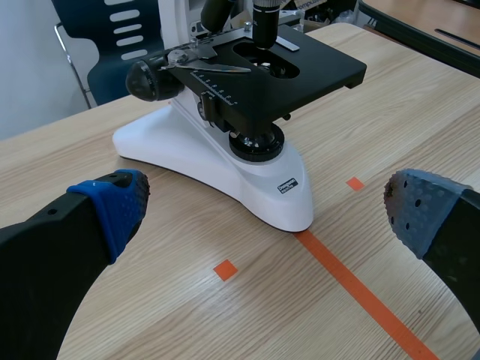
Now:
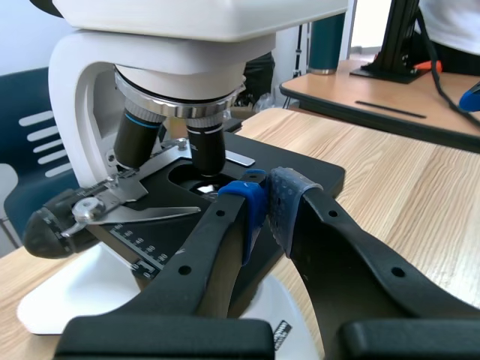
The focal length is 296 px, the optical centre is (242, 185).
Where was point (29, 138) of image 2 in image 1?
[111, 18]
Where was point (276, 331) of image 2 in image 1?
[286, 183]
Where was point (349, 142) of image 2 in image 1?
[409, 69]
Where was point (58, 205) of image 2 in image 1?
[151, 59]
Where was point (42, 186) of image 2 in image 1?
[118, 67]
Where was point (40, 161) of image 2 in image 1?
[118, 43]
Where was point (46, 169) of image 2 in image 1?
[123, 52]
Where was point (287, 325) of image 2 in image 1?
[295, 182]
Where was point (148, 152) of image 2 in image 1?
[222, 24]
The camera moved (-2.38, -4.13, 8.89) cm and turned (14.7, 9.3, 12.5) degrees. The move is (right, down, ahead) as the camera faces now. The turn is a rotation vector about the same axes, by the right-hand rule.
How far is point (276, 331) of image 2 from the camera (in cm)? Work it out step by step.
In image 1: (286, 183)
Lens distortion: small
With the camera's turn undone = (286, 183) rotated by (-14.7, -9.3, -12.5) degrees = (245, 255)
Disparity in y = 255 − 331 = -76 px
Pixels from centre = 255 − 185 = 70 px
Depth = (focal length × move down − pixels from centre × move ahead) ÷ disparity = (296 × (-4.13) − 70 × 8.89) ÷ (-76) = (-1222.48 − 622.3) ÷ (-76) = -1844.78 ÷ (-76) = 24.3 cm
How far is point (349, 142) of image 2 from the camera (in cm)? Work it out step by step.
In image 1: (409, 69)
Lens distortion: small
With the camera's turn undone = (409, 69) rotated by (-14.7, -9.3, -12.5) degrees = (325, 131)
Disparity in x = 325 − 349 = -24 px
Pixels from centre = 325 − 242 = 83 px
Depth = (focal length × move right − pixels from centre × move ahead) ÷ disparity = (296 × (-2.38) − 83 × 8.89) ÷ (-24) = (-704.48 − 737.87) ÷ (-24) = -1442.35 ÷ (-24) = 60.1 cm
